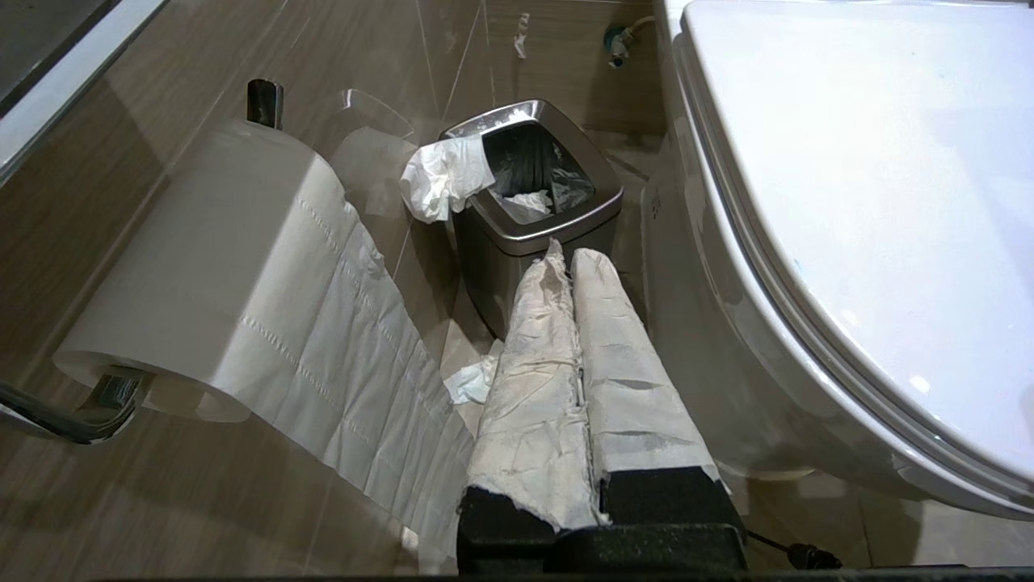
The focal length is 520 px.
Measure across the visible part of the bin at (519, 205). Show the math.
True span ≈ 21.0 cm
Edge pixels: (456, 244), (602, 155)
Span in pixels = √((602 - 456)² + (244 - 155)²) = 171 px
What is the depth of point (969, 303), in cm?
33.5
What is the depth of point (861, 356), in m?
0.321
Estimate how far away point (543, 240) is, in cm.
57.2
